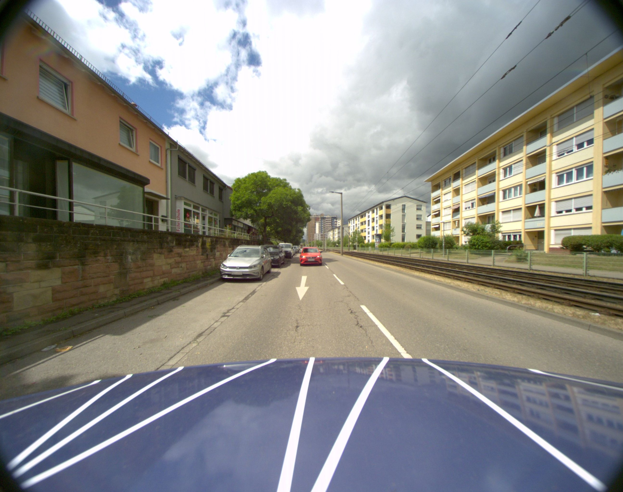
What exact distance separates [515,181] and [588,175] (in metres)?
6.87

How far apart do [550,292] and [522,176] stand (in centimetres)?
2378

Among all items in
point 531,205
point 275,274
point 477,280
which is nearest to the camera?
point 477,280

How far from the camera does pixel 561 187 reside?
1985 cm

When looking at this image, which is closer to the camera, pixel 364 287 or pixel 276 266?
pixel 364 287

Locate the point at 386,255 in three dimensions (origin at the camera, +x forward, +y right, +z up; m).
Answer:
(32.20, 10.80, -1.05)

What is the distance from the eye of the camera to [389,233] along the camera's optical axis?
53.7 metres

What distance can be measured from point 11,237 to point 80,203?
18.1 feet

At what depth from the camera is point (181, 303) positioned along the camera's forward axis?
20.8 ft

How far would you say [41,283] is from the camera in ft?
12.7

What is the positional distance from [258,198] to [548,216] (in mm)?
27246

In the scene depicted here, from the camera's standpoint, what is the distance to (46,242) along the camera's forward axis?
392 cm

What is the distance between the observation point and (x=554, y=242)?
67.6 ft

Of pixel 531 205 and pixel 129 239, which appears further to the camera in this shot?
pixel 531 205

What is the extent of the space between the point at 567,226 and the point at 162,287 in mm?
30181

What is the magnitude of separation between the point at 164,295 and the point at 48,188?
16.9 ft

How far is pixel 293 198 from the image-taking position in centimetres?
1956

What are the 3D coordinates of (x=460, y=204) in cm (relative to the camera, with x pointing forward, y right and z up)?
(3496, 2359, 702)

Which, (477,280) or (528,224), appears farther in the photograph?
(528,224)

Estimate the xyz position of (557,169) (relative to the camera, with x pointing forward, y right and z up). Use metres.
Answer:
(20.25, 22.64, 7.34)

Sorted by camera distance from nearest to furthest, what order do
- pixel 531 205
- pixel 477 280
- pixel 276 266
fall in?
pixel 477 280, pixel 276 266, pixel 531 205

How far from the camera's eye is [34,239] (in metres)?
3.76

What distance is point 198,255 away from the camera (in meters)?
9.33
